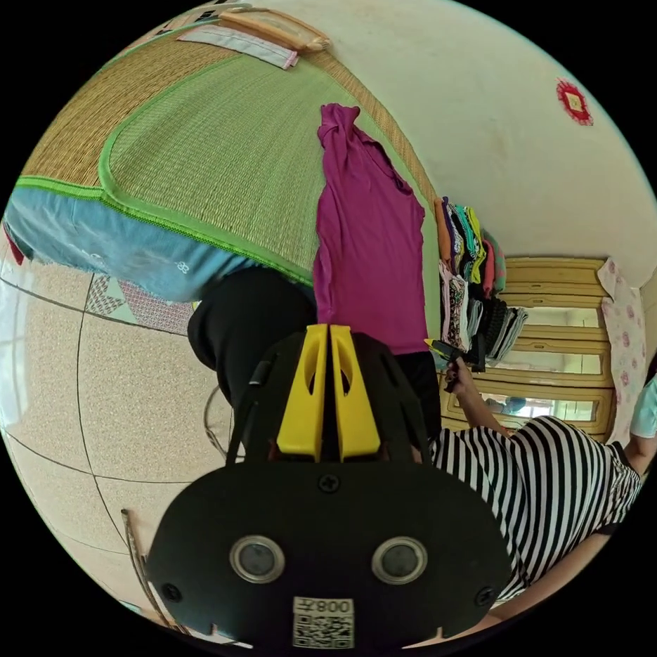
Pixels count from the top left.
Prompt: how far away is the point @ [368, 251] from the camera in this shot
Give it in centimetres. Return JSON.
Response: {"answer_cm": 47.3}

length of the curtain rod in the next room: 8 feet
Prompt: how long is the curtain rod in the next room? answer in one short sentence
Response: the curtain rod in the next room is 8 feet long.

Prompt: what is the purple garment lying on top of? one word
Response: mat

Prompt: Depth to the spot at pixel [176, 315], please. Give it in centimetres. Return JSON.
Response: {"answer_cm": 63.1}

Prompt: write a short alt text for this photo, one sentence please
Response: a fisheye view from a black and yellow gripper over a bed where a garment is laid out, with folded clothes stacked nearby.

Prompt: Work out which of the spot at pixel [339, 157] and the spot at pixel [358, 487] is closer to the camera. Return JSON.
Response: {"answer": "spot at pixel [358, 487]"}

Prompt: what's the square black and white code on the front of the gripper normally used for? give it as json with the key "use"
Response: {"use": "being scanned to read information"}

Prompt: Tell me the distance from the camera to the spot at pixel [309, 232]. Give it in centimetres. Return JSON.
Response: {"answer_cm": 33.0}

